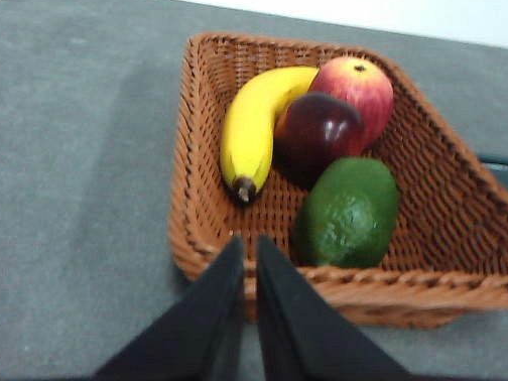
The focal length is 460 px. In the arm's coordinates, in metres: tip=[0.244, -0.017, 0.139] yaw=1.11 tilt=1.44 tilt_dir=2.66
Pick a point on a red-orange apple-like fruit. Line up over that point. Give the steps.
Red-orange apple-like fruit: at (356, 92)
Going straight down, the gripper lands: below the image
Error right in the image: about 0.085 m
Error up in the image: about 0.224 m
Image right, in the arm's axes = (cos(yaw), sin(yaw)) = (cos(1.11), sin(1.11)) = (0.445, 0.896)
Image up, in the arm's axes = (-sin(yaw), cos(yaw)) = (-0.896, 0.445)
Move = error right * image right + error up * image up = 0.085 * (0.445, 0.896) + 0.224 * (-0.896, 0.445) = (-0.163, 0.176) m
Target = tip + move = (0.244, -0.017) + (-0.163, 0.176) = (0.081, 0.159) m
Distance to move = sqrt((-0.163)^2 + 0.176^2) = 0.240 m
Lined up before moving (within 0.02 m)? 0.240 >= 0.02, so no
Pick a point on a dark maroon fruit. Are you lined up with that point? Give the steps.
Dark maroon fruit: at (315, 129)
Going straight down, the gripper lands: below the image
Error right in the image: about 0.051 m
Error up in the image: about 0.178 m
Image right, in the arm's axes = (cos(yaw), sin(yaw)) = (cos(1.11), sin(1.11)) = (0.445, 0.896)
Image up, in the arm's axes = (-sin(yaw), cos(yaw)) = (-0.896, 0.445)
Move = error right * image right + error up * image up = 0.051 * (0.445, 0.896) + 0.178 * (-0.896, 0.445) = (-0.137, 0.125) m
Target = tip + move = (0.244, -0.017) + (-0.137, 0.125) = (0.107, 0.108) m
Distance to move = sqrt((-0.137)^2 + 0.125^2) = 0.185 m
Lined up (within 0.02 m)? 0.185 >= 0.02, so no
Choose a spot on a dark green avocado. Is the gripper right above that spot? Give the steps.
Dark green avocado: at (349, 215)
Going straight down, the gripper lands: below the image
Error right in the image: about 0.059 m
Error up in the image: about 0.099 m
Image right, in the arm's axes = (cos(yaw), sin(yaw)) = (cos(1.11), sin(1.11)) = (0.445, 0.896)
Image up, in the arm's axes = (-sin(yaw), cos(yaw)) = (-0.896, 0.445)
Move = error right * image right + error up * image up = 0.059 * (0.445, 0.896) + 0.099 * (-0.896, 0.445) = (-0.062, 0.097) m
Target = tip + move = (0.244, -0.017) + (-0.062, 0.097) = (0.182, 0.080) m
Distance to move = sqrt((-0.062)^2 + 0.097^2) = 0.115 m
Lined up (within 0.02 m)? 0.115 >= 0.02, so no
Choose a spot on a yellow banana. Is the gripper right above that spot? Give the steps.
Yellow banana: at (258, 124)
Going straight down, the gripper lands: below the image
Error right in the image: about 0.013 m
Error up in the image: about 0.192 m
Image right, in the arm's axes = (cos(yaw), sin(yaw)) = (cos(1.11), sin(1.11)) = (0.445, 0.896)
Image up, in the arm's axes = (-sin(yaw), cos(yaw)) = (-0.896, 0.445)
Move = error right * image right + error up * image up = 0.013 * (0.445, 0.896) + 0.192 * (-0.896, 0.445) = (-0.166, 0.097) m
Target = tip + move = (0.244, -0.017) + (-0.166, 0.097) = (0.078, 0.080) m
Distance to move = sqrt((-0.166)^2 + 0.097^2) = 0.192 m
Lined up (within 0.02 m)? 0.192 >= 0.02, so no
